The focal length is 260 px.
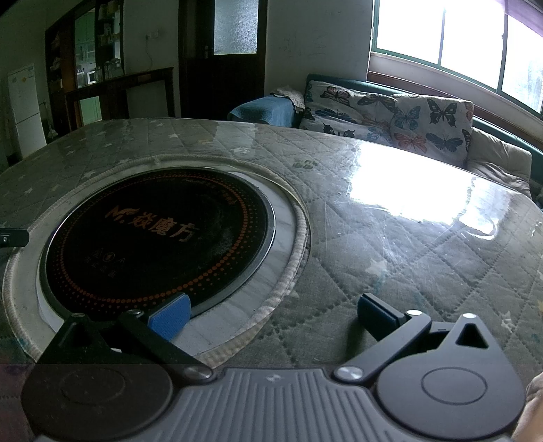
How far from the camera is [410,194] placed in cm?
28.6

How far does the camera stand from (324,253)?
195 millimetres

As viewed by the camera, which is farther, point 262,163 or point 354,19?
point 354,19

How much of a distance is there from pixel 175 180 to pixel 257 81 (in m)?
1.978

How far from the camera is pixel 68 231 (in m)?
0.209

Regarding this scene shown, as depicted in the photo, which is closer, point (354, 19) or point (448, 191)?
point (448, 191)

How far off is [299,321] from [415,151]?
163.1 cm

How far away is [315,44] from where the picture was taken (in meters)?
1.602

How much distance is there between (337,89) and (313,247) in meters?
1.654

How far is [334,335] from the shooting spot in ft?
0.451

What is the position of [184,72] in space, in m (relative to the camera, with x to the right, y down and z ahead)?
(-0.836, -1.437, 2.091)

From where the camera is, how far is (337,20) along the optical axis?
1434 millimetres

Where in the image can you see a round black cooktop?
(158, 244)

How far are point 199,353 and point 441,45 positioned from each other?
293.9 cm

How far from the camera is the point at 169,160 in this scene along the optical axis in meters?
0.338

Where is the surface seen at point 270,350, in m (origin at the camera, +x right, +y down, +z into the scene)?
(0.000, 0.071, 0.129)

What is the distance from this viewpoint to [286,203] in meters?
0.257

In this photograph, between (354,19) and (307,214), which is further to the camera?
(354,19)
